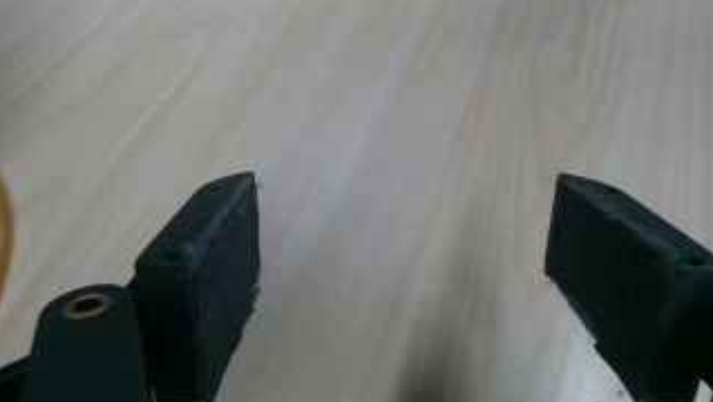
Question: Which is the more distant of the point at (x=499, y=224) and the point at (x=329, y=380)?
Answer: the point at (x=499, y=224)

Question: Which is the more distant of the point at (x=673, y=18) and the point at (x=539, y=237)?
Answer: the point at (x=673, y=18)

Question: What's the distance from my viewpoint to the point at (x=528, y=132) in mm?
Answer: 183 millimetres

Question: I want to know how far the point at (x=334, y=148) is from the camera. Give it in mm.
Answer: 184 millimetres

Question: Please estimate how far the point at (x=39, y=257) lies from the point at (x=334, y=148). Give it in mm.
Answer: 108 millimetres

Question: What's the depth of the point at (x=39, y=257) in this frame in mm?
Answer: 166 millimetres

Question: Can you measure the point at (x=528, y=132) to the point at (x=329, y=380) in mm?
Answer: 115 millimetres

